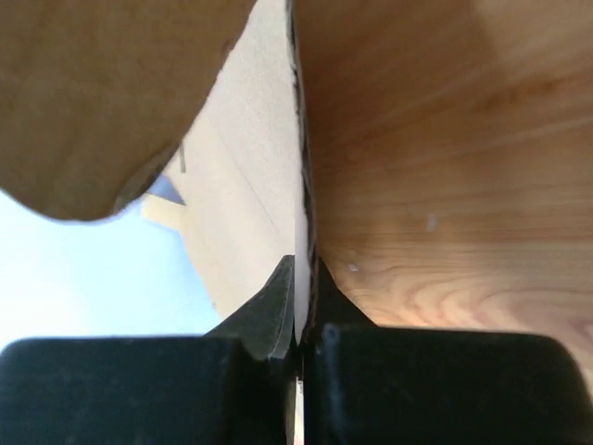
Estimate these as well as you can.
**Guess how far the surface at 103,269 is from the lens. Answer in centimeters.**
52.5 cm.

**Tell me which of the surface at 312,65 and the surface at 63,307 is more distant from the lens.**
The surface at 63,307.

**how far away is the surface at 255,232 from the camera in this shot
Answer in centimeters.**
31.6 cm.

